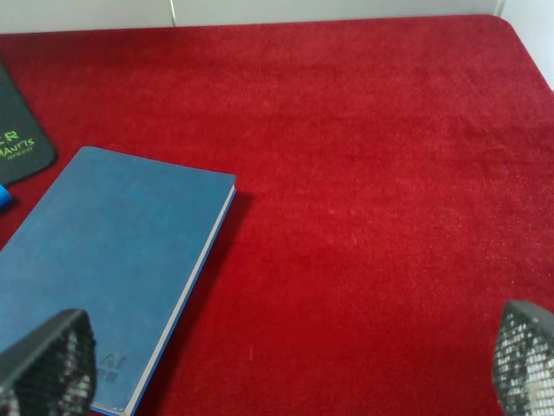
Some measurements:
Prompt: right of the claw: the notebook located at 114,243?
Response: No.

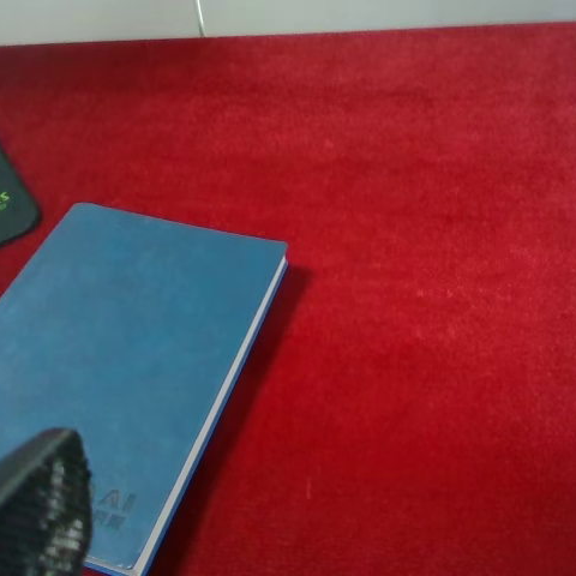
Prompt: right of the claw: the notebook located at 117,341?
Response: No.

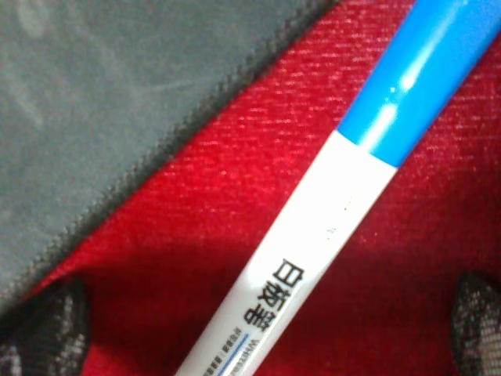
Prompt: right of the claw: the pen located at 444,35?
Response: Yes.

